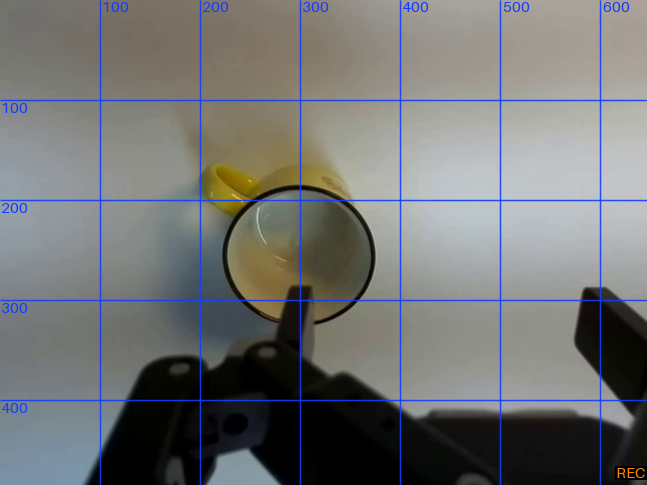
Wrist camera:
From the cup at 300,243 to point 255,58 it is 14.1 centimeters.
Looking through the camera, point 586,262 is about 41.6 centimeters away.
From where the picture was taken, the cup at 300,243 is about 39.7 centimeters away.
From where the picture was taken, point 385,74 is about 36.0 centimeters away.
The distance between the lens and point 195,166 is 38.3 centimeters.
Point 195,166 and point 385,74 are 15.8 centimeters apart.
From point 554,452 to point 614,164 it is 37.2 centimeters.
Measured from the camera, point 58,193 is 39.0 centimeters away.
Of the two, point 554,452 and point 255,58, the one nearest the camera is point 554,452.
